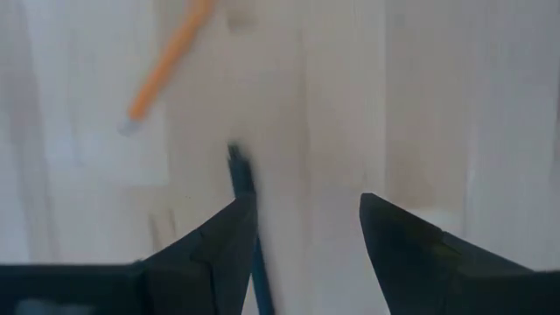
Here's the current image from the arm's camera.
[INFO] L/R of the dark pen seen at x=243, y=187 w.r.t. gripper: left
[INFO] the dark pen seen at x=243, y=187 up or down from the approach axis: down
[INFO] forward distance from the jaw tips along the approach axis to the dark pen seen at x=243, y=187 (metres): 0.070
